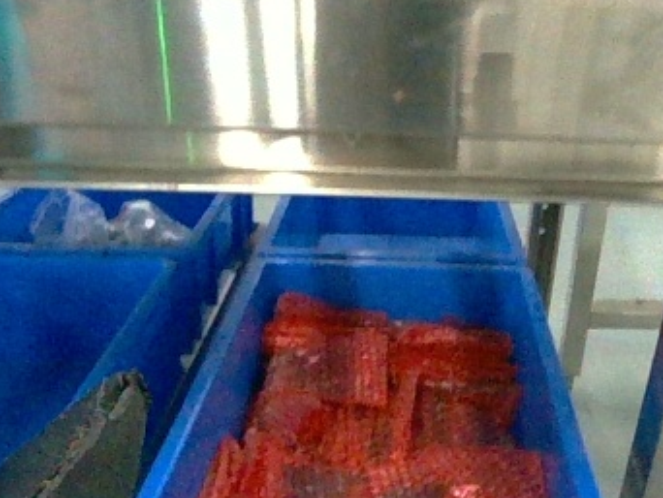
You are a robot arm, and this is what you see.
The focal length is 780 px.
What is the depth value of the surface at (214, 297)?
1174 mm
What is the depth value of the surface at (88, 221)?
1253 mm
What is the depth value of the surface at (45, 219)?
1279 mm
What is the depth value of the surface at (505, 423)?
889 mm
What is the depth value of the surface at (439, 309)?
992 mm
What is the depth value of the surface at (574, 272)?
1271 mm
